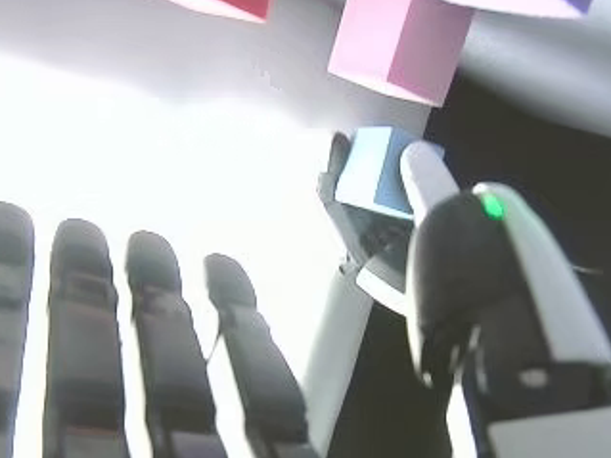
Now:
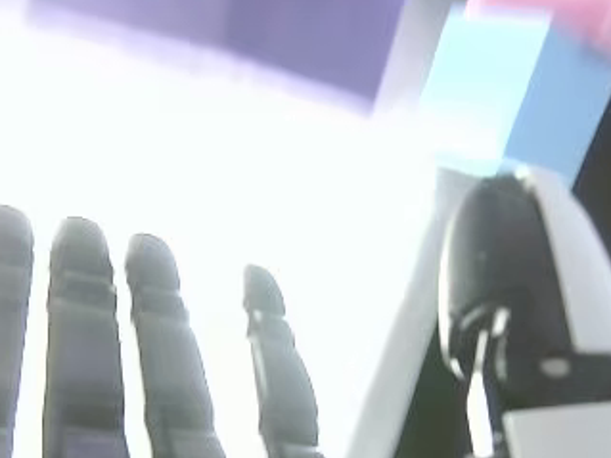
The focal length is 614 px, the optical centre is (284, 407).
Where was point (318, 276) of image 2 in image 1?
[269, 252]
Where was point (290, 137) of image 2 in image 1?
[242, 149]
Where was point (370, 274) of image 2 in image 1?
[312, 254]
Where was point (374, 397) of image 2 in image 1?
[323, 355]
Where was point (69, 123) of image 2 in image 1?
[89, 137]
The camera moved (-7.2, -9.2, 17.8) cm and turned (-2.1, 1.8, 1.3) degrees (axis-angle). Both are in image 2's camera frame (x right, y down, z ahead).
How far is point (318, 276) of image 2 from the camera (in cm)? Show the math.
Match in image 1: (269, 252)
Lens distortion: small
With the camera's turn undone = (269, 252) rotated by (2.1, -1.8, -1.3) degrees = (246, 228)
Parallax in x = 246 - 318 = -72 px
Pixels from centre = 246 - 284 = -38 px
Depth = (focal length * move right - pixels from centre * move ahead) / parallax = (614 * (-7.2) - (-38) * 17.8) / (-72) = (-4420.8 - (-676.4)) / (-72) = -3744.4 / (-72) = 52.0 cm
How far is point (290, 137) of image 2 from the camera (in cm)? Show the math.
Match in image 1: (242, 149)
Lens distortion: small
With the camera's turn undone = (242, 149) rotated by (2.1, -1.8, -1.3) degrees = (216, 123)
Parallax in x = 216 - 290 = -74 px
Pixels from centre = 216 - 284 = -68 px
Depth = (focal length * move right - pixels from centre * move ahead) / parallax = (614 * (-7.2) - (-68) * 17.8) / (-74) = (-4420.8 - (-1210.4)) / (-74) = -3210.4 / (-74) = 43.4 cm
